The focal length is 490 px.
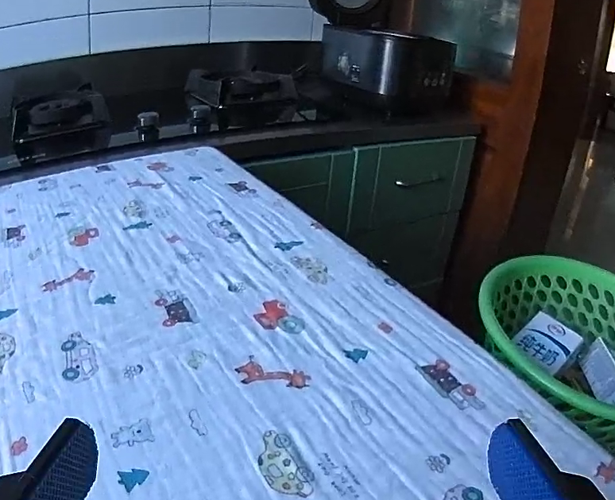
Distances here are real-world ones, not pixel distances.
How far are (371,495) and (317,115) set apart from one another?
0.892 meters

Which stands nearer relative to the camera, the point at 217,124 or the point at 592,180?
the point at 217,124

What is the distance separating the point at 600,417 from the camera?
0.346 m

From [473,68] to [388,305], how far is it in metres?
1.105

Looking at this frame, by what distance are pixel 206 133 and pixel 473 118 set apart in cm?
71.5

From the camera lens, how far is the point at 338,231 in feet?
3.534

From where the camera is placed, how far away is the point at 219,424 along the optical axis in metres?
0.291

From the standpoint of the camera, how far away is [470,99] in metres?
1.228

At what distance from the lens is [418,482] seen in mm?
260

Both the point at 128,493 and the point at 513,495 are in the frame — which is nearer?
the point at 513,495

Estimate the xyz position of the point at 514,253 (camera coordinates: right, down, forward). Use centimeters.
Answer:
(59.4, 0.2, 132.2)

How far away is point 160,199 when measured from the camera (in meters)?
0.580

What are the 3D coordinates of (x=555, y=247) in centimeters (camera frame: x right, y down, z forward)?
(128.6, -3.0, 232.5)

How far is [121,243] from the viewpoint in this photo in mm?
480

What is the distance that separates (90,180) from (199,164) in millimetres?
160

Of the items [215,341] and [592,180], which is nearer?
[215,341]

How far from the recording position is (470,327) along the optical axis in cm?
141.7

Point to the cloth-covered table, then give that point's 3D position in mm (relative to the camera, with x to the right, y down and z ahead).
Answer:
(129, 370), at (-126, 84, 324)
